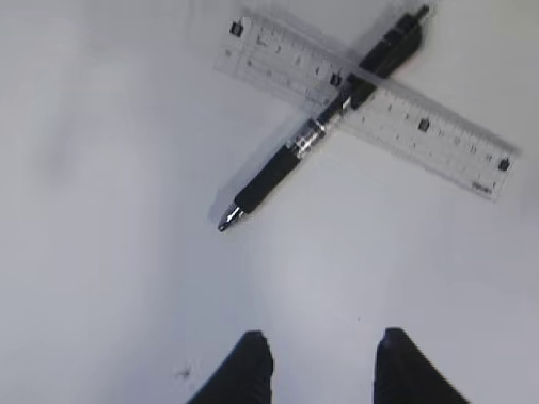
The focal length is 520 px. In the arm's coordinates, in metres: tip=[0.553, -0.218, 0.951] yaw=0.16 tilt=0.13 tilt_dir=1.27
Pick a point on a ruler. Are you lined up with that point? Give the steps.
Ruler: at (429, 128)
Where the gripper would land: (295, 193)
Offset right in the picture ~ 0.069 m
Offset up in the picture ~ 0.032 m
Picture right, in the arm's axes = (cos(yaw), sin(yaw)) = (cos(0.16), sin(0.16)) = (0.987, 0.159)
Picture up, in the arm's axes = (-sin(yaw), cos(yaw)) = (-0.159, 0.987)
Move = offset right * picture right + offset up * picture up = 0.069 * (0.987, 0.159) + 0.032 * (-0.159, 0.987) = (0.063, 0.043) m
Target = tip + move = (0.553, -0.218) + (0.063, 0.043) = (0.616, -0.175) m
Distance to move = sqrt(0.063**2 + 0.043**2) = 0.076 m
Lined up (within 0.02 m)? 0.076 >= 0.02, so no
